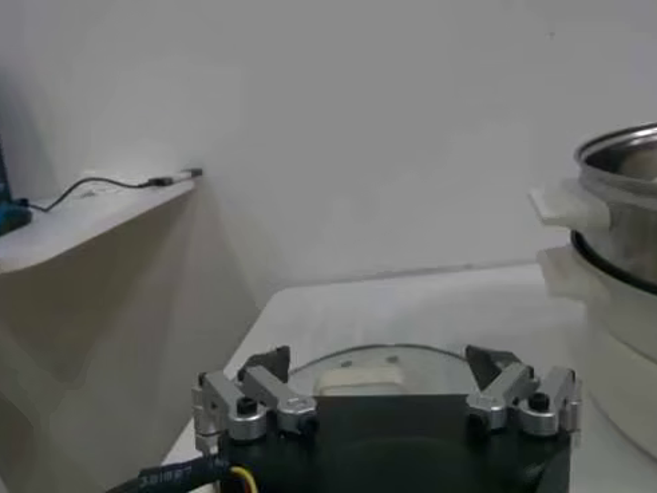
Range to the spot at (652,359)?
about 0.286m
Would the spot at (40,347) be more than 0.51m from the camera in this shot?
yes
What distance is there between the spot at (40,347) and the spot at (71,382)?
about 0.093m
depth of the spot at (315,361)
about 0.523m
For this photo, is the spot at (71,382) or the spot at (162,117) closer to the camera?
the spot at (162,117)
distance the spot at (479,206) and the spot at (10,245)
about 0.589m
